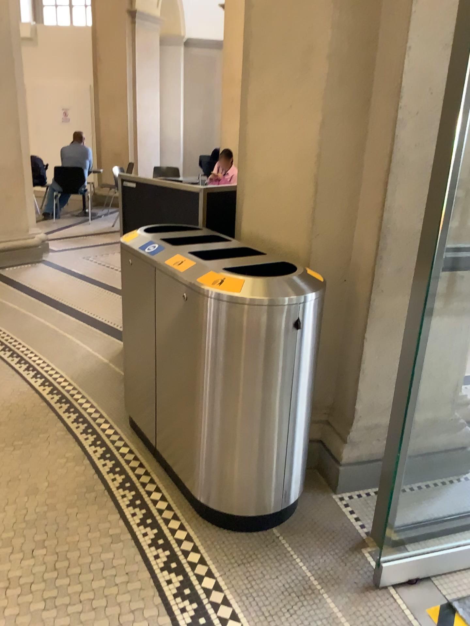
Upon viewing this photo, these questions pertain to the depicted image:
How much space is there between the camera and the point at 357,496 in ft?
7.47

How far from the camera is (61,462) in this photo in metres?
2.42

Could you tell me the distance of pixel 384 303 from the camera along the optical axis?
7.05 feet

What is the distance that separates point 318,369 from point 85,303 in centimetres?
269

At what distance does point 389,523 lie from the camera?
2.03 meters

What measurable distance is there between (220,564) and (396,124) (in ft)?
5.66

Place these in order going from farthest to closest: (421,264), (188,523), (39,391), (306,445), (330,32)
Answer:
(39,391) > (306,445) > (188,523) > (330,32) > (421,264)

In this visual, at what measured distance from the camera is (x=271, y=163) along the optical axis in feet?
7.67

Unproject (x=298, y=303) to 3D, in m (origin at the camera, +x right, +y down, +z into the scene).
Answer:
(0.21, -0.03, 1.77)

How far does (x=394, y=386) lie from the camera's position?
6.88ft

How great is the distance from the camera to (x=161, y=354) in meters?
2.15

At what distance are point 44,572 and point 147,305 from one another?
106 centimetres

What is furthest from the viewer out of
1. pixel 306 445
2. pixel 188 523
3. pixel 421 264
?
pixel 306 445

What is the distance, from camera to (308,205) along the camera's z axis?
217 centimetres

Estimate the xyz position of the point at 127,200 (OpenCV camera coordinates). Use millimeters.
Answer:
(-680, -693, 3266)

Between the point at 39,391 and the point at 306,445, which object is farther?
the point at 39,391

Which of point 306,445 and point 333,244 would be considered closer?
point 333,244

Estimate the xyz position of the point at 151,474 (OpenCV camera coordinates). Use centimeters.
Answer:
(-38, 74, 236)

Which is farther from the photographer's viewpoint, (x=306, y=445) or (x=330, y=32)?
(x=306, y=445)

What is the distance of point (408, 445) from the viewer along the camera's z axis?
236 cm

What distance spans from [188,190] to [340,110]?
1.11 meters

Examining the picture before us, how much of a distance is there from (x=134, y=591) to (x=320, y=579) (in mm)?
649

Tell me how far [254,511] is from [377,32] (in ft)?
6.13
